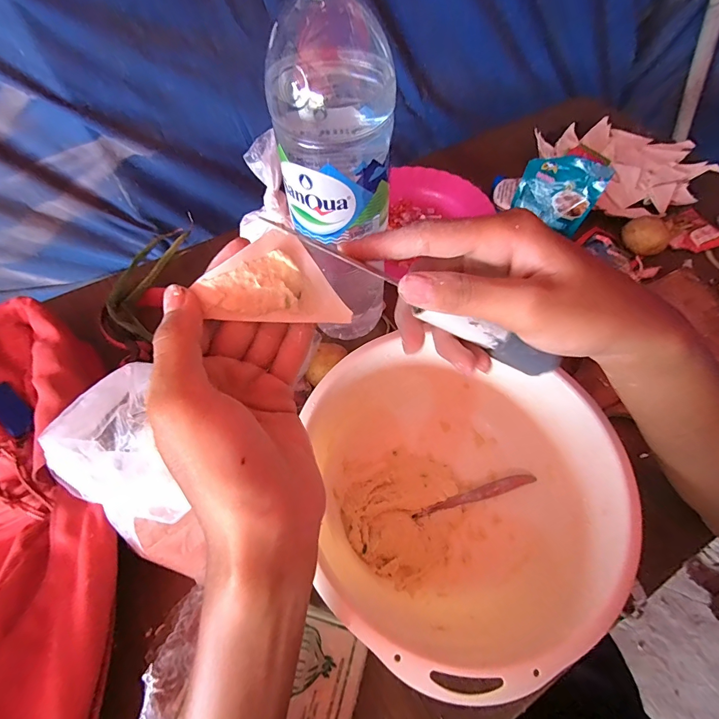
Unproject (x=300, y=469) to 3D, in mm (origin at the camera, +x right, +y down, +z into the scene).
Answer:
(-27, 51, 176)

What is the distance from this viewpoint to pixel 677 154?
1.858 ft

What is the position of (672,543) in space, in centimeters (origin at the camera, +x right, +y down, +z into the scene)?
(28.2, 16.6, 34.2)

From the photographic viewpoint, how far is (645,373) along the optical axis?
0.21m

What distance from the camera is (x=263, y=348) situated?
201mm

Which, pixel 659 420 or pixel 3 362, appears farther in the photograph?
pixel 3 362

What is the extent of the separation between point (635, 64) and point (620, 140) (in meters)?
0.60

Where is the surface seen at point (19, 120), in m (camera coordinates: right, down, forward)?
(-0.452, -0.318, 0.516)

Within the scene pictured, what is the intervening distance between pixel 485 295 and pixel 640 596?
32.8 cm

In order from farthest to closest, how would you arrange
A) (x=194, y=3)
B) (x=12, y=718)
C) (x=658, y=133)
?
(x=658, y=133) → (x=194, y=3) → (x=12, y=718)

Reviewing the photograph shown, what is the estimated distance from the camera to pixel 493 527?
1.138 feet

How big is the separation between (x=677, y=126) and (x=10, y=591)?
167.0cm

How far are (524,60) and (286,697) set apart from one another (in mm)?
1147

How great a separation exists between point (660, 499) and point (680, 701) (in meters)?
0.93

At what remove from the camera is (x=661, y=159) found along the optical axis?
0.56 m

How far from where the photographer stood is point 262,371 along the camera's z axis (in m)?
0.20

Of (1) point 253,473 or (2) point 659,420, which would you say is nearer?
(1) point 253,473

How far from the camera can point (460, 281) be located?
0.18m

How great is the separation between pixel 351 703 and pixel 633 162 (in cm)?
73.5

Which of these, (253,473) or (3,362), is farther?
(3,362)

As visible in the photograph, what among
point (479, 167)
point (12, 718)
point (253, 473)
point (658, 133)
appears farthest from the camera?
point (658, 133)

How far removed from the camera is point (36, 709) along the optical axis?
0.24m

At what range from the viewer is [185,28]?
0.52m
